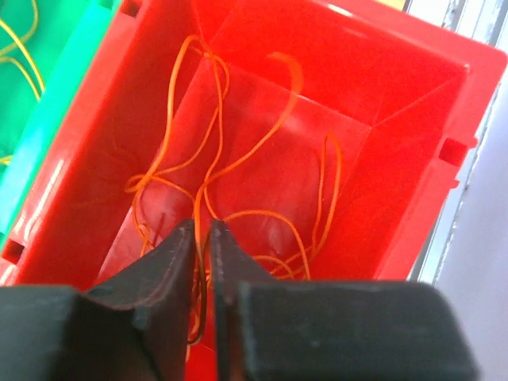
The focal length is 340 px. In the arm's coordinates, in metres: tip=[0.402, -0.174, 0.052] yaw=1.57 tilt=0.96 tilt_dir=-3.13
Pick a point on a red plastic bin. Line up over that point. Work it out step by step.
Red plastic bin: at (402, 78)
Spot straight below the gripper: (207, 227)
Offset right in the picture ≈ 0.077 m
Offset up in the picture ≈ 0.055 m
Picture right, in the arm's axes = (cos(yaw), sin(yaw)) = (cos(1.57), sin(1.57)) = (0.001, 1.000)
Picture up, in the arm's axes = (-sin(yaw), cos(yaw)) = (-1.000, 0.001)
Move = offset right * picture right + offset up * picture up = 0.077 * (0.001, 1.000) + 0.055 * (-1.000, 0.001) = (-0.055, 0.077) m
New position = tip + move = (0.402, -0.174) + (-0.055, 0.077) = (0.347, -0.097) m
Distance to move = sqrt((-0.055)^2 + 0.077^2) = 0.095 m
Lined up to begin with (within 0.02 m)? 0.095 >= 0.02, so no
